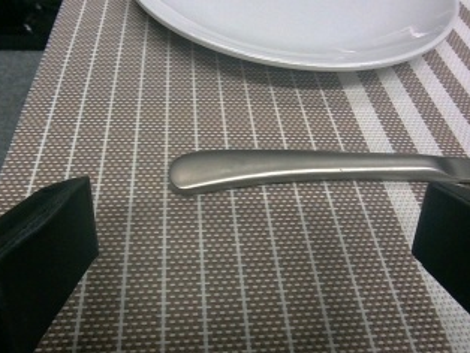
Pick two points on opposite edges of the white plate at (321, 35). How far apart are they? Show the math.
True size ≈ 13.3 cm
Opposite edges: (184, 35), (445, 35)
Size in pixels = 445 - 184 = 261 px
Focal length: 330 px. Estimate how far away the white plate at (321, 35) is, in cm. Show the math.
Depth = focal length * true size / size in pixels = 330 * 13.3 / 261 = 16.8 cm
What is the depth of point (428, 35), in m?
0.17
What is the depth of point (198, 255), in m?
0.11
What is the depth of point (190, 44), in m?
0.18
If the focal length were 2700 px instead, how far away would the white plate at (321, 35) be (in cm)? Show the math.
Depth = focal length * true size / size in pixels = 2700 * 13.3 / 261 = 137.6 cm
